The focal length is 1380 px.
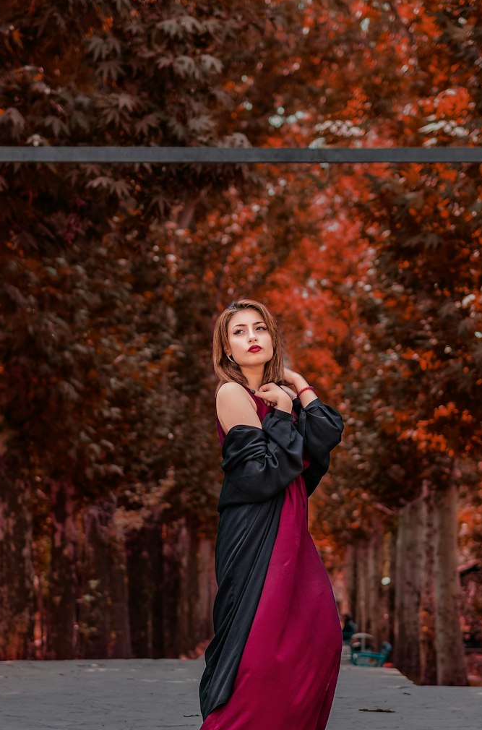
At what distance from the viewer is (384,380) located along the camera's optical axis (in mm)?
20133

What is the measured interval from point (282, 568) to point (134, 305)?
16.4 meters

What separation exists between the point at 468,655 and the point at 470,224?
34066 mm

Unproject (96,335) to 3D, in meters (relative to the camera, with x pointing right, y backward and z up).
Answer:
(-2.00, -19.18, 0.41)

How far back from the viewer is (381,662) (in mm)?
28207

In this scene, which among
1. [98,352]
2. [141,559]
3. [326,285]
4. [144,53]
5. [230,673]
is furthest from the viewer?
[326,285]

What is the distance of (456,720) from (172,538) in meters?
24.7

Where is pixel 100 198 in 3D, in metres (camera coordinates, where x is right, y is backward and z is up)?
(-1.43, -14.18, 1.70)

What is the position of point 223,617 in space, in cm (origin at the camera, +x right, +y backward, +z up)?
(-7, -543, -99)

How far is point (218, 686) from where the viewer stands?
527cm

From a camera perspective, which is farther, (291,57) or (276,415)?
(291,57)

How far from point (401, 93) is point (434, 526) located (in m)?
7.96

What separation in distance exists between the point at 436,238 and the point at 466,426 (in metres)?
2.56

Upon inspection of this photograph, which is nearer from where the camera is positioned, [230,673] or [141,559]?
[230,673]

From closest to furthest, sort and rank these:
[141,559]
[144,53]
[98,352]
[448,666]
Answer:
[144,53] → [98,352] → [448,666] → [141,559]

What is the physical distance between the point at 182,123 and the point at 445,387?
4.48 m

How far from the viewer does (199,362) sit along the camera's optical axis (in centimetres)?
3075

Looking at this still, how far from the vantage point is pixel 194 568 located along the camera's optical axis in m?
39.5

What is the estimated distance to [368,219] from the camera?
16886mm

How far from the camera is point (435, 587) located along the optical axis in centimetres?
2413

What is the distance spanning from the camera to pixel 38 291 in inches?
694

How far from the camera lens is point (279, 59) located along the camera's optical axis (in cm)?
2685

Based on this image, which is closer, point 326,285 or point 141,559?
point 141,559
